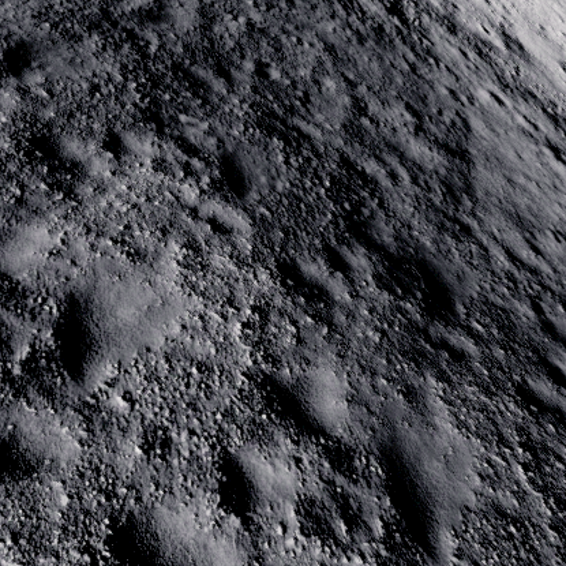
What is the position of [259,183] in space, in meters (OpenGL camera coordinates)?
(-0.41, 1.74, -8.10)

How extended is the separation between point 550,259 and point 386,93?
265 inches

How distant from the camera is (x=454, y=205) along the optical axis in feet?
34.1

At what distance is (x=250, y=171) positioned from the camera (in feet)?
27.1

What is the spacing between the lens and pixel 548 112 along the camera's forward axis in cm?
1820

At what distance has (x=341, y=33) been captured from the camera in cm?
1505

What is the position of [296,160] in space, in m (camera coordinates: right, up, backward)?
(0.29, 2.44, -9.16)

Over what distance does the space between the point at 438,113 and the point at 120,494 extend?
13879mm

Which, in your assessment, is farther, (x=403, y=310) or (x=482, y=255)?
(x=482, y=255)

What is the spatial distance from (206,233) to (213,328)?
177 cm

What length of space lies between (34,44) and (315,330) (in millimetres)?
7457

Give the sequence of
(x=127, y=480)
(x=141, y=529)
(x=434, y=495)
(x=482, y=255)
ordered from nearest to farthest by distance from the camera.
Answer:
(x=141, y=529)
(x=127, y=480)
(x=434, y=495)
(x=482, y=255)

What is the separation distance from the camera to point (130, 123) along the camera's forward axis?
8.03 m

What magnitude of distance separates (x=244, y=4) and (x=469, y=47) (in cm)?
1127

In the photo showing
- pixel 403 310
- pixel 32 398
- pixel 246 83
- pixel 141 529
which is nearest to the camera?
pixel 141 529

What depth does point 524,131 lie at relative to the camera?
1606 centimetres

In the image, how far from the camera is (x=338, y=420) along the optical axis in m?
5.06

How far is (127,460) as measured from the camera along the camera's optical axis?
4.09 metres

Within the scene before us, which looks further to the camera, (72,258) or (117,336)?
(72,258)

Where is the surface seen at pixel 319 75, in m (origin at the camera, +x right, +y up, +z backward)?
(1.01, 5.50, -12.39)

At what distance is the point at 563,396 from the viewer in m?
6.71

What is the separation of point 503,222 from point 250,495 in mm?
9290

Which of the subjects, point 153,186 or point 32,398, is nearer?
point 32,398
